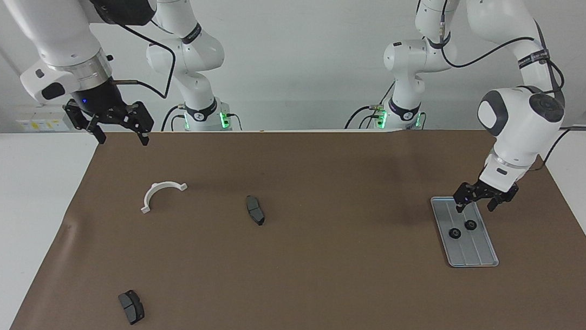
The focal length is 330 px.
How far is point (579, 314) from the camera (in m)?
0.875
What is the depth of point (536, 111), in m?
0.637
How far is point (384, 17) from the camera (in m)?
1.541
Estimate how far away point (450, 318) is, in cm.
85.4
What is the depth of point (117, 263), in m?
0.926
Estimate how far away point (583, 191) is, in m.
1.115
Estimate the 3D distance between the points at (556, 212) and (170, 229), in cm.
120.3
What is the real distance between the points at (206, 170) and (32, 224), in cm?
52.6
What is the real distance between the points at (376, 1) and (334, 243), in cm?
114.9
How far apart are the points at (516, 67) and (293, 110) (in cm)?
131.1
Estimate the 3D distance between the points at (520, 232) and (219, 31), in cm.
148.1
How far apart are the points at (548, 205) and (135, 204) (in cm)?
132.2
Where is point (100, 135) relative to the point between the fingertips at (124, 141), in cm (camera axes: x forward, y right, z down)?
-1.6, -4.1, -1.0
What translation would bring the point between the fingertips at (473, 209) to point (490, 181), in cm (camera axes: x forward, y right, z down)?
-18.1, -5.3, -6.9
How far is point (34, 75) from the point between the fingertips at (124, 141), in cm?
20.8
